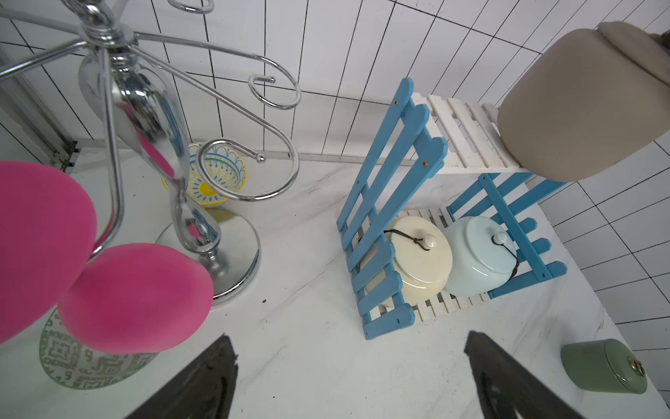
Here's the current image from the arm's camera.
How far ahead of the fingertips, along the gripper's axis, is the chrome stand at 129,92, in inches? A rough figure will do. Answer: 4 inches
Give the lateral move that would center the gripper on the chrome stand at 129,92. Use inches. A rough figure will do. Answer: 5 inches to the left
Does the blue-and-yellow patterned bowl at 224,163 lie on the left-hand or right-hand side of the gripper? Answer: left
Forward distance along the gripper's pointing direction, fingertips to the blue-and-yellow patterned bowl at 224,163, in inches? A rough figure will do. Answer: 14 inches
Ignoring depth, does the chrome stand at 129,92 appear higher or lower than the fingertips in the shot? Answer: higher
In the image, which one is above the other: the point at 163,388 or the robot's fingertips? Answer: the robot's fingertips
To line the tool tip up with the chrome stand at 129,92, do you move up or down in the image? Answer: up
